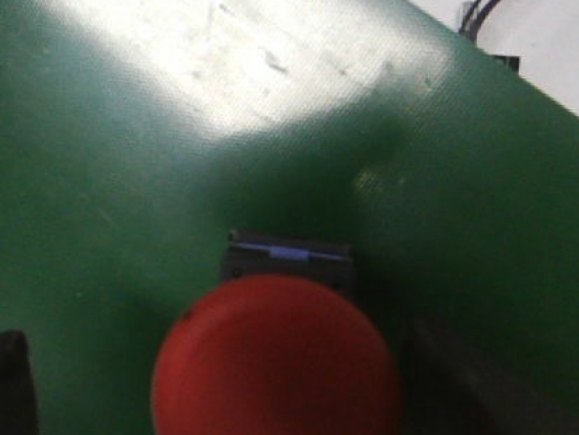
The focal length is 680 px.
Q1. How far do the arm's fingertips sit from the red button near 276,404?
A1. The red button near 276,404 is 1.3 centimetres away.

